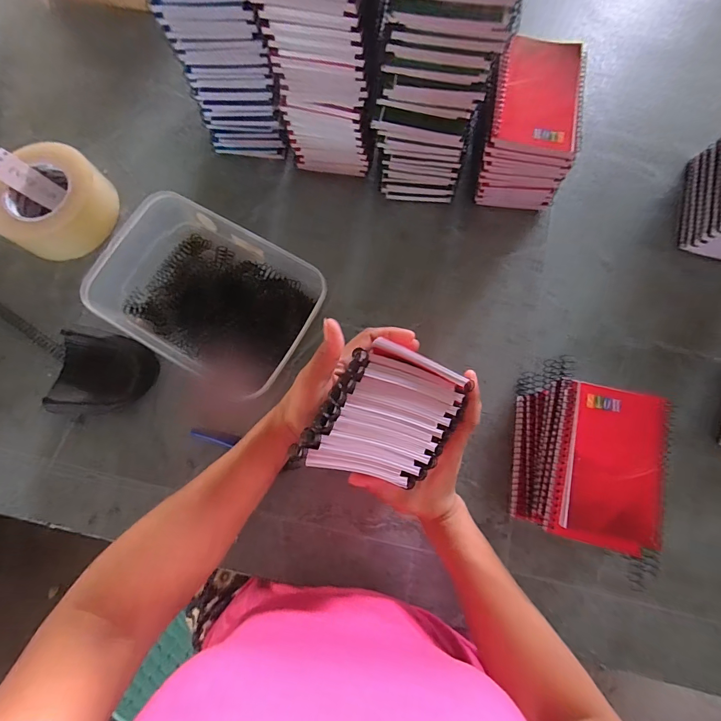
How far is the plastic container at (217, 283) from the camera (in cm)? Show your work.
Edges: (110, 239), (298, 345)
Real span ≈ 24.6 cm
Apparent span = sqrt((298 - 110)^2 + (345 - 239)^2) = 216 px
Focal length ≈ 380 px
Depth = focal length * real span / apparent span = 380 * 24.6 / 216 = 43.3 cm
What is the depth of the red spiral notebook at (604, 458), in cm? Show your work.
Edges: (631, 391), (605, 548)
Real span ≈ 14.1 cm
Apparent span = sqrt((631 - 605)^2 + (548 - 391)^2) = 159 px
Depth = focal length * real span / apparent span = 380 * 14.1 / 159 = 33.7 cm
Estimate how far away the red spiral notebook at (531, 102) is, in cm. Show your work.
Edges: (550, 40), (536, 151)
Real span ≈ 11.4 cm
Apparent span = sqrt((550 - 536)^2 + (151 - 40)^2) = 112 px
Depth = focal length * real span / apparent span = 380 * 11.4 / 112 = 38.7 cm
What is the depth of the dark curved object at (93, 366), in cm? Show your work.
Edges: (43, 404), (159, 361)
Real span ≈ 14.0 cm
Apparent span = sqrt((159 - 43)^2 + (404 - 361)^2) = 124 px
Depth = focal length * real span / apparent span = 380 * 14.0 / 124 = 42.9 cm
